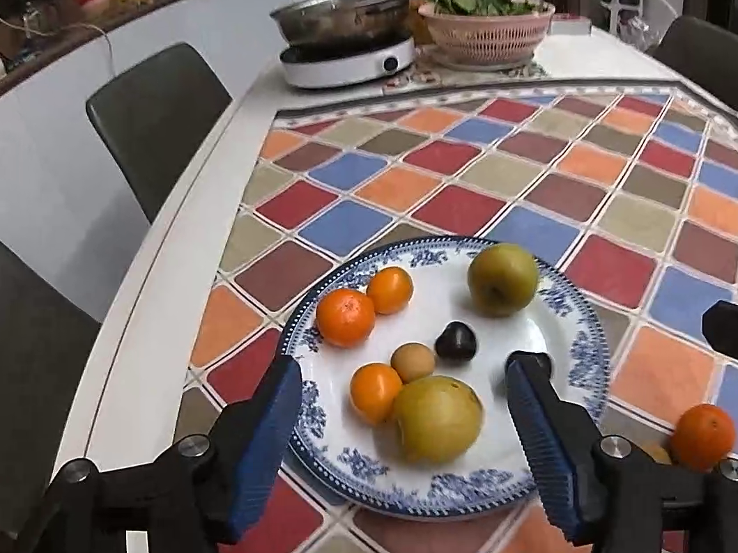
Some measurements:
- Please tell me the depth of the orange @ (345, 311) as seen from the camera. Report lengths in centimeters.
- Approx. 27.3cm
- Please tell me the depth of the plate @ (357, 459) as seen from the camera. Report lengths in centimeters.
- Approx. 22.0cm
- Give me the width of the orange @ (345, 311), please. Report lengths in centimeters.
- Approx. 3.8cm
